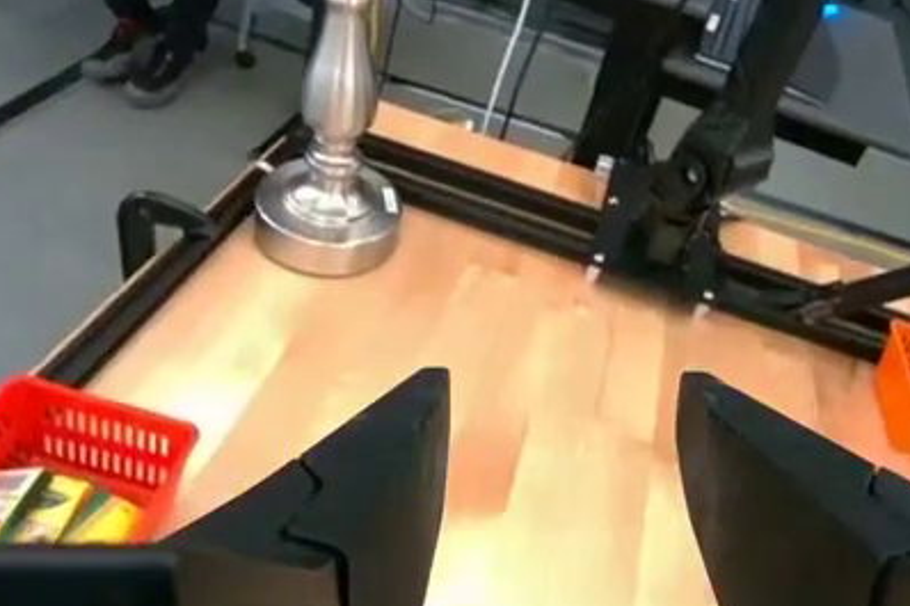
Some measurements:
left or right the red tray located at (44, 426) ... left
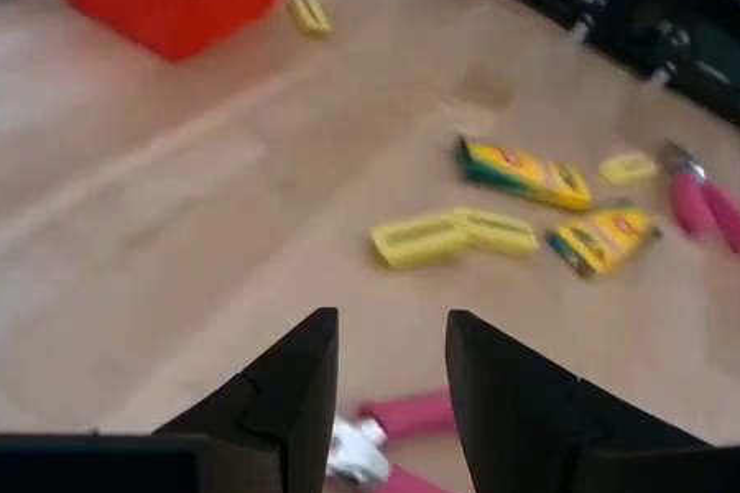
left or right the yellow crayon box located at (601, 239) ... right
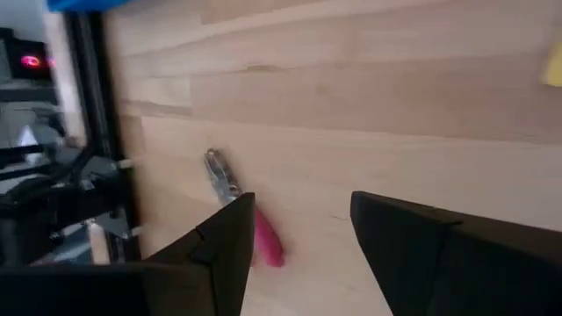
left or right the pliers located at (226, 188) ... left
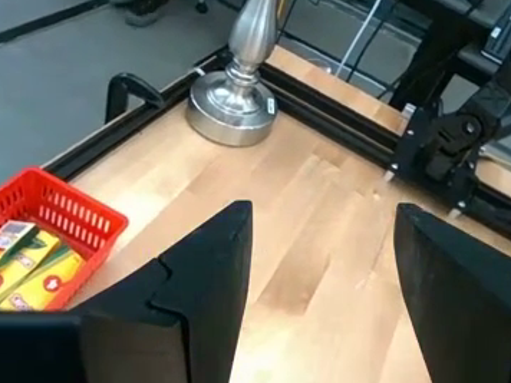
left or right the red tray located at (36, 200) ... left
